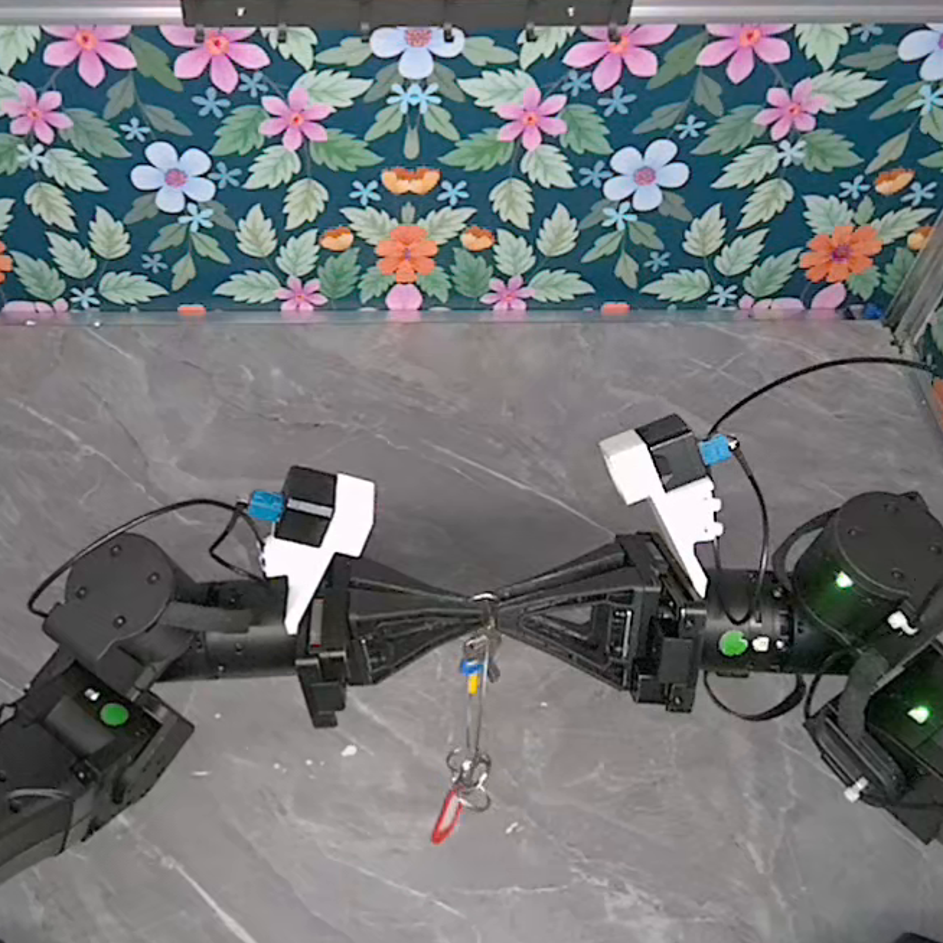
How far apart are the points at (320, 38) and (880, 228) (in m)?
0.656
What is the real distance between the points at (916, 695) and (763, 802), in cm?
38.0
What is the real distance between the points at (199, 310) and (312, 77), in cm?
34.6
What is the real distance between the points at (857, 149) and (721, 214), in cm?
14.6
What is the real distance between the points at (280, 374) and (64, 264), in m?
0.281
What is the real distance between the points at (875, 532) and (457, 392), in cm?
66.6
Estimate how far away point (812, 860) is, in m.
0.855
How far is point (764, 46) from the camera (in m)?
1.007
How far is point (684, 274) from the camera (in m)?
1.228
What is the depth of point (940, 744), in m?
0.528
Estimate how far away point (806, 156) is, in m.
1.109
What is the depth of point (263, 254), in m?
1.204
